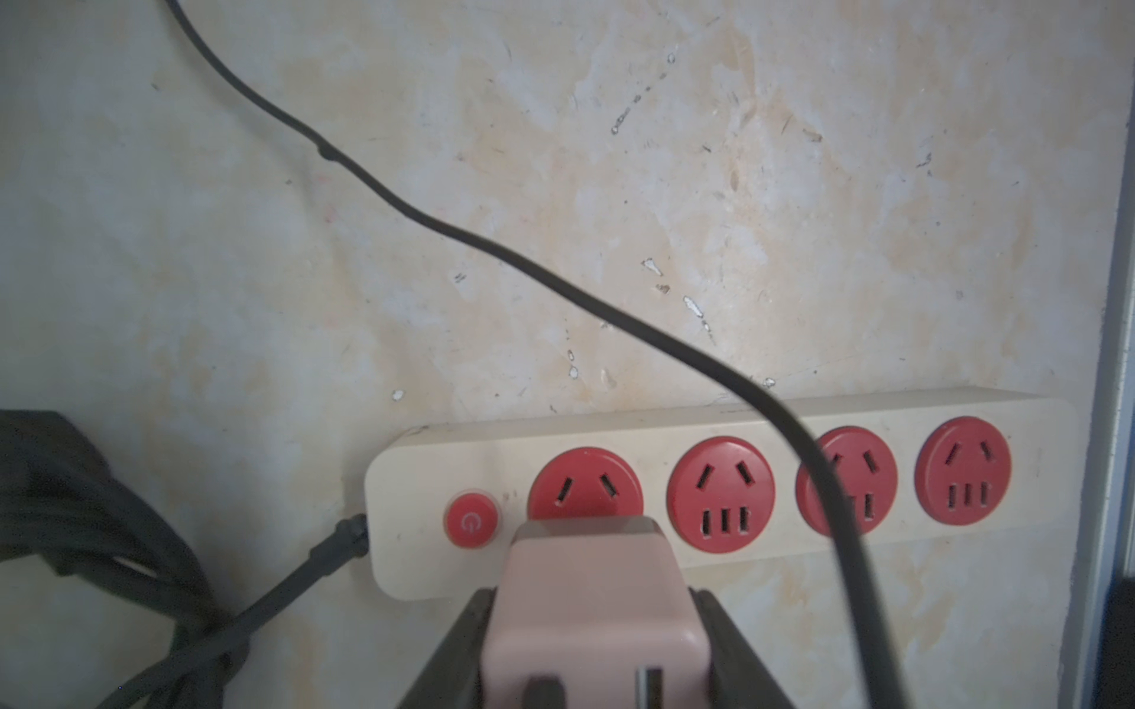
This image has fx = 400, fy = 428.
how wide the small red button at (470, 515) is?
1.6 centimeters
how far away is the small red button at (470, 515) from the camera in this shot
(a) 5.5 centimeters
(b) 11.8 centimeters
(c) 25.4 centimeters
(b)
